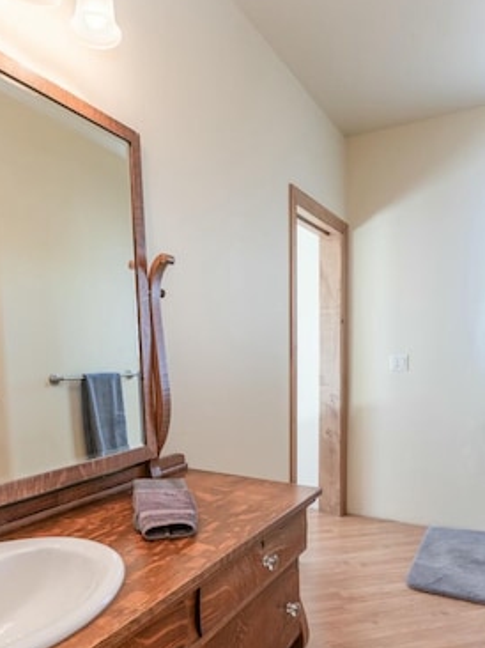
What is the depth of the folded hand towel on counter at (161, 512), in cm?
99.6
